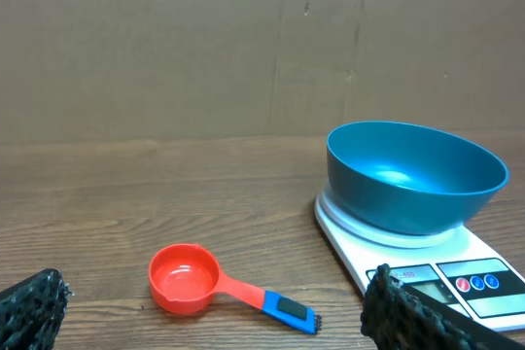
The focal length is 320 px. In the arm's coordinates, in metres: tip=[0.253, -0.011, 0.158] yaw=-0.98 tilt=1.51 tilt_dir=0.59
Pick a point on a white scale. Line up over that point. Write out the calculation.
White scale: at (446, 262)
Spot straight below the gripper: below the picture
Gap right in the picture ≈ 0.222 m
Gap up in the picture ≈ 0.156 m
Picture right, in the arm's axes = (cos(yaw), sin(yaw)) = (cos(-0.98), sin(-0.98)) = (0.557, -0.830)
Picture up, in the arm's axes = (-sin(yaw), cos(yaw)) = (0.830, 0.557)
Move = gap right × picture right + gap up × picture up = 0.222 × (0.557, -0.830) + 0.156 × (0.830, 0.557) = (0.253, -0.097) m
New position = tip + move = (0.253, -0.011) + (0.253, -0.097) = (0.506, -0.108) m
Length of the move = √(0.253² + (-0.097)²) = 0.271 m
Already lined up (within 0.02 m)? 0.271 ≥ 0.02, so no
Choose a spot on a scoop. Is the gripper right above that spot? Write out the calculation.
Scoop: at (190, 278)
Spot straight below the gripper: below the picture
Gap right in the picture ≈ -0.024 m
Gap up in the picture ≈ 0.145 m
Picture right, in the arm's axes = (cos(yaw), sin(yaw)) = (cos(-0.98), sin(-0.98)) = (0.557, -0.830)
Picture up, in the arm's axes = (-sin(yaw), cos(yaw)) = (0.830, 0.557)
Move = gap right × picture right + gap up × picture up = -0.024 × (0.557, -0.830) + 0.145 × (0.830, 0.557) = (0.107, 0.101) m
New position = tip + move = (0.253, -0.011) + (0.107, 0.101) = (0.360, 0.090) m
Length of the move = √(0.107² + 0.101²) = 0.147 m
Lined up (within 0.02 m)? 0.147 ≥ 0.02, so no
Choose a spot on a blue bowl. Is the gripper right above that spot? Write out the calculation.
Blue bowl: at (416, 178)
Spot straight below the gripper: below the picture
Gap right in the picture ≈ 0.247 m
Gap up in the picture ≈ 0.271 m
Picture right, in the arm's axes = (cos(yaw), sin(yaw)) = (cos(-0.98), sin(-0.98)) = (0.557, -0.830)
Picture up, in the arm's axes = (-sin(yaw), cos(yaw)) = (0.830, 0.557)
Move = gap right × picture right + gap up × picture up = 0.247 × (0.557, -0.830) + 0.271 × (0.830, 0.557) = (0.363, -0.054) m
New position = tip + move = (0.253, -0.011) + (0.363, -0.054) = (0.616, -0.065) m
Length of the move = √(0.363² + (-0.054)²) = 0.367 m
Lined up (within 0.02 m)? 0.367 ≥ 0.02, so no
